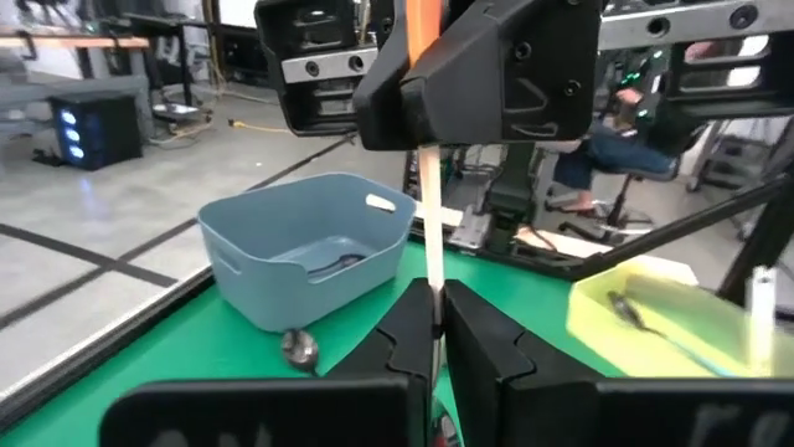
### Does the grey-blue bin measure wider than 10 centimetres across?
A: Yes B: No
A

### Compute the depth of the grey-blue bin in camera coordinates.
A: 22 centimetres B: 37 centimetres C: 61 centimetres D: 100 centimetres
C

